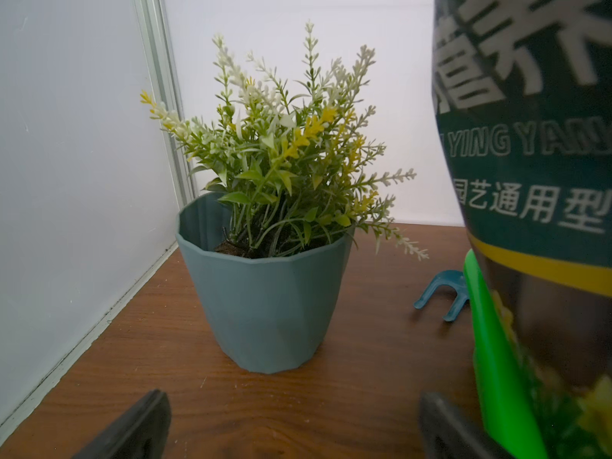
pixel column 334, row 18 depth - 15.3 inches
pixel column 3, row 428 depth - 6.6 inches
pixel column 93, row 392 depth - 7.6 inches
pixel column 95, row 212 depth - 11.9 inches
